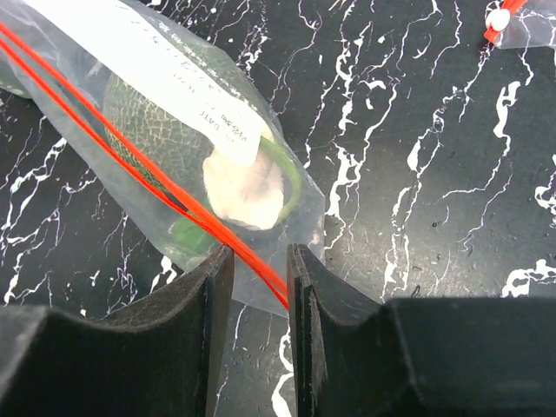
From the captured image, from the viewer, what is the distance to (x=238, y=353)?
289 millimetres

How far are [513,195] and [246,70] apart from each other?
0.268m

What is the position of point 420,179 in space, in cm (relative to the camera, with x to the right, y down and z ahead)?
(11.9, -2.7, 28.6)

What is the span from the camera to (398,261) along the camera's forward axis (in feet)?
0.905

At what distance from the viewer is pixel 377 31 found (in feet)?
1.066

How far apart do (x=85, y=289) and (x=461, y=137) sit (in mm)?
377

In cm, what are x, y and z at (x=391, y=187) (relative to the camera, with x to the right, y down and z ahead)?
(9.6, -2.1, 29.0)

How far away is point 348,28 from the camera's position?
0.333m

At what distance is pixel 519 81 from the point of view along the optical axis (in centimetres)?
28.4

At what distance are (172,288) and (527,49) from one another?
349mm

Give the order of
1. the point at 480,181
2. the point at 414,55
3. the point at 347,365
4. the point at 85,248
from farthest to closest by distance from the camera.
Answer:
the point at 85,248 > the point at 414,55 > the point at 480,181 > the point at 347,365

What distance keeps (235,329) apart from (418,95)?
260 millimetres

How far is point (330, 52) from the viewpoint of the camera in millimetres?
332

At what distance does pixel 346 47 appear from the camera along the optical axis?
329 millimetres

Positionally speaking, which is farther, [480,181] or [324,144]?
[324,144]

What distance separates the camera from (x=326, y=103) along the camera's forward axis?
321 mm

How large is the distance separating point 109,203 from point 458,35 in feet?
1.223

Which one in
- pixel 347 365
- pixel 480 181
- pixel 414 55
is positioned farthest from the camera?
pixel 414 55

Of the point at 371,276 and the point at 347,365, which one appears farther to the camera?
the point at 371,276

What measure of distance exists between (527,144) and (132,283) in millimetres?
367

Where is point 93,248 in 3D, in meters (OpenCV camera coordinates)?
(-0.188, 0.038, 0.345)

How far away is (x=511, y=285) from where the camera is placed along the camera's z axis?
0.832 ft

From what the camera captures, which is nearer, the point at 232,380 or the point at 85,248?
the point at 232,380
